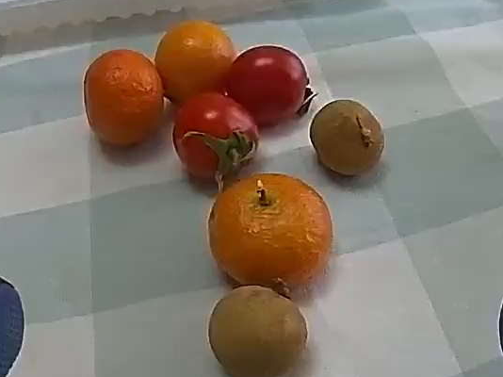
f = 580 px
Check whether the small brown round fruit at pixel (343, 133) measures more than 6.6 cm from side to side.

no

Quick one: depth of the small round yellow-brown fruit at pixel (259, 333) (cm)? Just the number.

14.6

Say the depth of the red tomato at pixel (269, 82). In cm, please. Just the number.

23.0

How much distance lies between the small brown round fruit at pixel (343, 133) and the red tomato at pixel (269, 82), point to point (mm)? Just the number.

41

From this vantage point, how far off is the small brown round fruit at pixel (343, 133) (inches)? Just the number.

8.1

